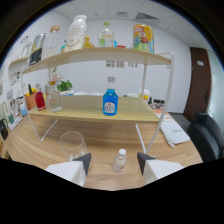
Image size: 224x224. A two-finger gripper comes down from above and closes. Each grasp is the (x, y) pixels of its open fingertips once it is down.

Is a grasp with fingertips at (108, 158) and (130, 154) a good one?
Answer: Yes

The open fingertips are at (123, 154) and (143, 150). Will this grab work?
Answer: No

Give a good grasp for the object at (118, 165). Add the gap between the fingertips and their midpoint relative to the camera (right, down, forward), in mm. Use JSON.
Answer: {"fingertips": [[108, 162], [132, 155]], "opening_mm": 70, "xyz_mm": [25, 126, 211]}

